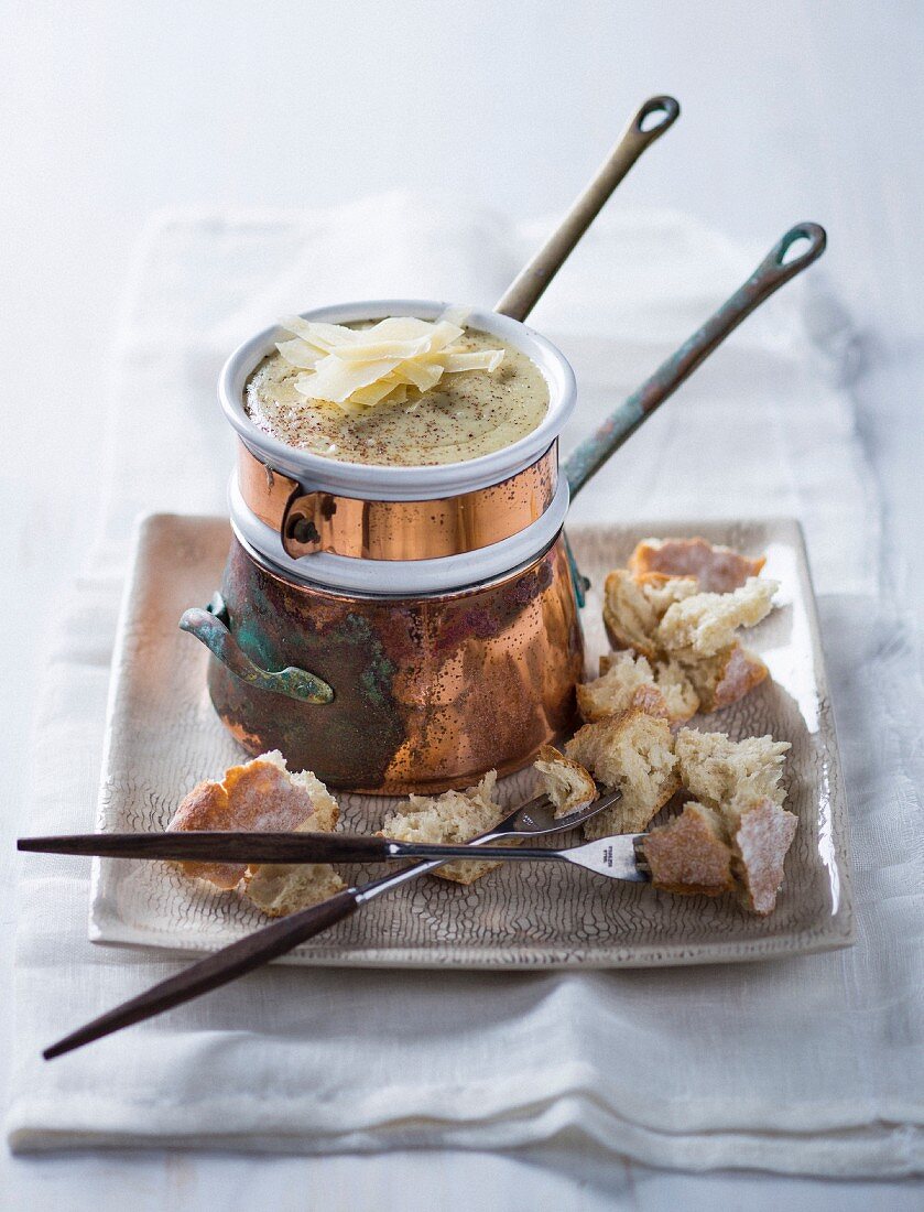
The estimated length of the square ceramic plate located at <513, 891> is 272 mm.
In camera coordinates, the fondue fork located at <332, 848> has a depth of 757 mm.
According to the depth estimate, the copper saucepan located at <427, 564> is 782 mm from the camera.
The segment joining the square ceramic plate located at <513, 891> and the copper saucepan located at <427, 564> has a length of 125 mm.
